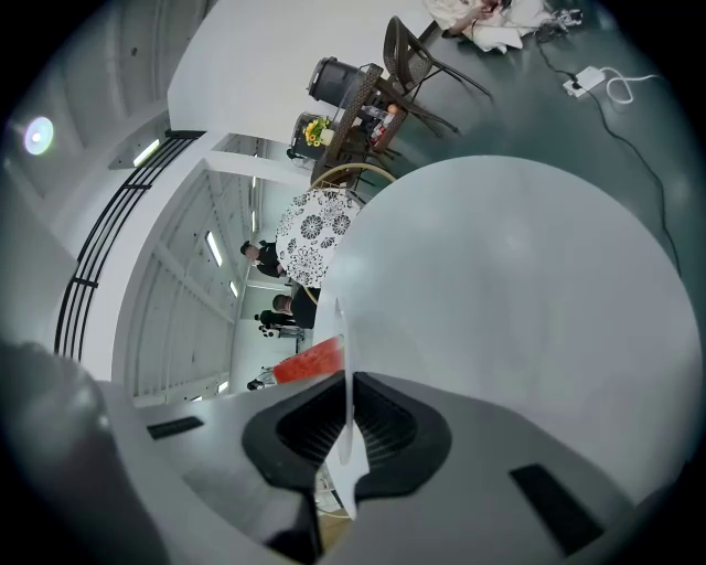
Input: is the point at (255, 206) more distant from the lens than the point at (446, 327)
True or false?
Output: True.
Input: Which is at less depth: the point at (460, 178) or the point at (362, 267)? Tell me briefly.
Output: The point at (460, 178) is closer to the camera.
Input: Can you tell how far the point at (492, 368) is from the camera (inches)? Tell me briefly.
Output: 2.8 inches or so.
